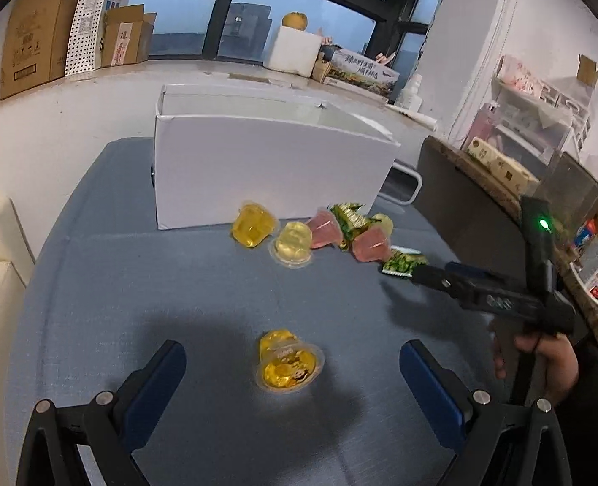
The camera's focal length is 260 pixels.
### The white box at (265,172): less than 41 centimetres from camera? Don't guess: give "NOT_FOUND" if it isn't shown.
yes

### How far does the camera sit from point (339,304)?
about 23.3 centimetres

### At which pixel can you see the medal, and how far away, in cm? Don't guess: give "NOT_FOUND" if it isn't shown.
NOT_FOUND

### Which one is closer to the lens, point (437,158) or point (453,294), in this image?
point (453,294)

### Less than 10 centimetres from the camera: is that where the table at (131,291) is? Don't guess: give "NOT_FOUND" if it isn't shown.
no

